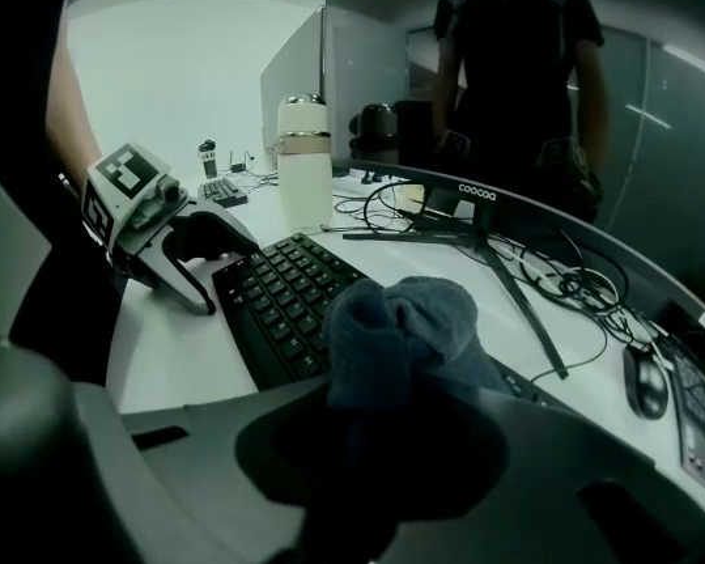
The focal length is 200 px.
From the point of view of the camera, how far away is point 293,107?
20.7 cm

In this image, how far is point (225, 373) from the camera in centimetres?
14.0

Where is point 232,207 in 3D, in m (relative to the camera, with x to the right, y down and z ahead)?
(-0.327, -0.196, 0.475)

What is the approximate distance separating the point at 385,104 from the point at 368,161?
9.1 centimetres

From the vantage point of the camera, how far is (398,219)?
38.6cm

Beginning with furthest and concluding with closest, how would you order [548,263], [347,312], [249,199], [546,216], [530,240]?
[249,199], [530,240], [548,263], [546,216], [347,312]

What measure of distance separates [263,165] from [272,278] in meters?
1.160

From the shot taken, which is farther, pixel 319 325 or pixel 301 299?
pixel 301 299

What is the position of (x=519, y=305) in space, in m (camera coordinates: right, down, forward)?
(0.190, 0.029, 0.178)

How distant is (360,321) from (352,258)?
0.191m

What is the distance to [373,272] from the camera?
244 millimetres

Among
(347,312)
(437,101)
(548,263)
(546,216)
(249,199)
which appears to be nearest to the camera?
(347,312)

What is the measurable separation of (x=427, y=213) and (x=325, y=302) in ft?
0.952

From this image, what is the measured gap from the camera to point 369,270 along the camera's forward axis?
0.248 meters

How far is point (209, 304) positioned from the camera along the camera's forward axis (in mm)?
178

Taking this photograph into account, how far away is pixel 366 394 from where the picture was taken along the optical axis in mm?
75

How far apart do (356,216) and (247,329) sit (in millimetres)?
315

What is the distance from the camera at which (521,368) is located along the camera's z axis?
0.130 meters

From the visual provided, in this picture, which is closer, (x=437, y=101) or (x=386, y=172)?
(x=437, y=101)

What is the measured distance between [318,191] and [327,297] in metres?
0.195

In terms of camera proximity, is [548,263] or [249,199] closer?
[548,263]

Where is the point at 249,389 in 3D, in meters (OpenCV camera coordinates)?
(-0.079, 0.081, 0.132)

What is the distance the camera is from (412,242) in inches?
11.83
